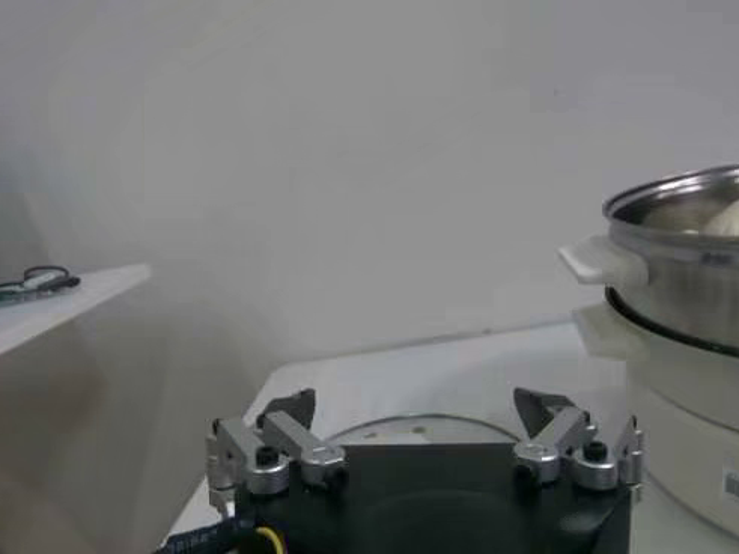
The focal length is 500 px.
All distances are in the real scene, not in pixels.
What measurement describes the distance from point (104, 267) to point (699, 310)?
2.568 ft

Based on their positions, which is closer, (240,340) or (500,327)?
(500,327)

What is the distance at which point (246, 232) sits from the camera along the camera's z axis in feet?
2.425

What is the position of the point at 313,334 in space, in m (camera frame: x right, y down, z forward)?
(-0.085, 0.090, 0.769)

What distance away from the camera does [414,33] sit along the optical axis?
25.28 inches

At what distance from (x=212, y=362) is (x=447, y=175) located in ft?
1.535

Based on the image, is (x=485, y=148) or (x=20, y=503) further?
(x=20, y=503)

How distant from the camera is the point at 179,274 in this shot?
0.768 meters

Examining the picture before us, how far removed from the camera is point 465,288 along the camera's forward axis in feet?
2.371

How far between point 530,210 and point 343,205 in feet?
0.864

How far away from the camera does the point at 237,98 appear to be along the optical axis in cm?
69.1

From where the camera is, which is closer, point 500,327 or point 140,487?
point 500,327

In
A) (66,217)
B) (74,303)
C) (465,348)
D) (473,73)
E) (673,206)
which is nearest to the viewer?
(673,206)

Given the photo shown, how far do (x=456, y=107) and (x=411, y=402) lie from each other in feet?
1.277

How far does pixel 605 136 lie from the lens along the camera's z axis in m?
0.647

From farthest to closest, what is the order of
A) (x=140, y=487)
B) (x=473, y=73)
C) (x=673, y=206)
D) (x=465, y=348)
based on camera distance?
1. (x=140, y=487)
2. (x=465, y=348)
3. (x=473, y=73)
4. (x=673, y=206)

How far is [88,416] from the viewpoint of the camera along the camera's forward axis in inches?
33.56

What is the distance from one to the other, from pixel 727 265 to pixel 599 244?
11.3 centimetres

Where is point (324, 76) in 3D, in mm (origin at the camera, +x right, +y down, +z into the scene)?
(-60, -270, 670)

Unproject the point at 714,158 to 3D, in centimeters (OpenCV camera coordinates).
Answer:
(46.3, -15.8, 63.9)

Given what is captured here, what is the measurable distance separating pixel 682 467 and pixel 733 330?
0.403 feet

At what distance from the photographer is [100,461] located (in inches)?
34.37

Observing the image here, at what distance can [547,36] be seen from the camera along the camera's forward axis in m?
0.624
